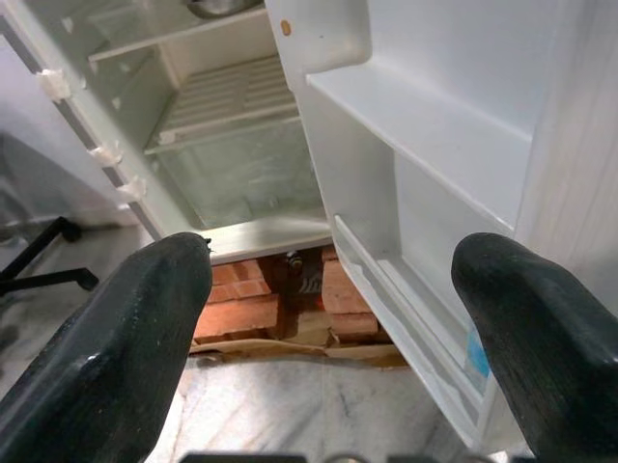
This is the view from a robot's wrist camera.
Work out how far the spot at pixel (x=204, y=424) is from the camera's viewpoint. 84 centimetres.
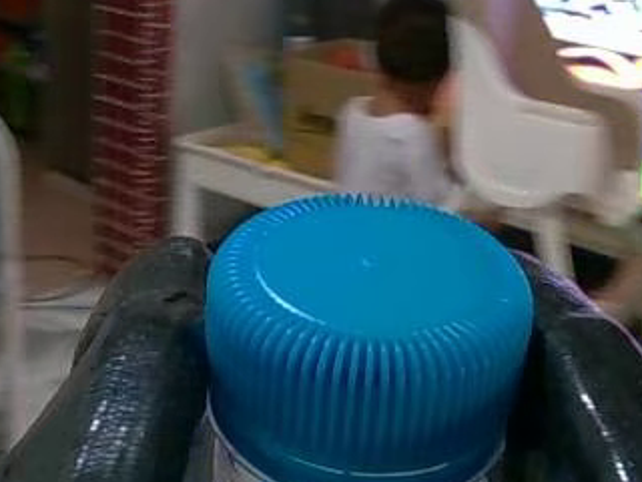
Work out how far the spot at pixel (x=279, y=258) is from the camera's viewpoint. 8 centimetres.
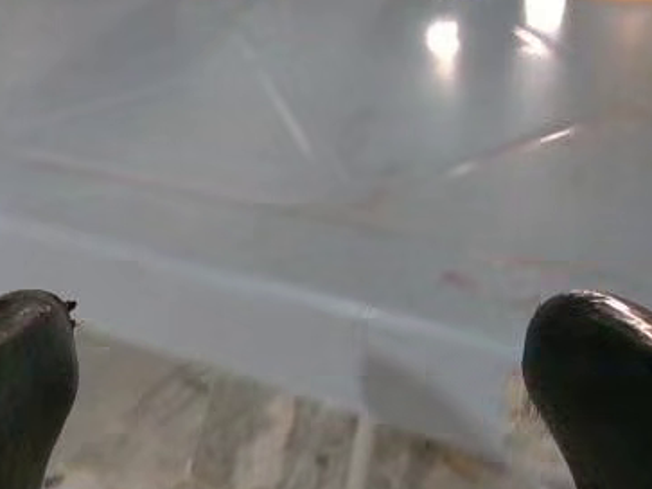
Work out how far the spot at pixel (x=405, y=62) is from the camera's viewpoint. 30 centimetres.
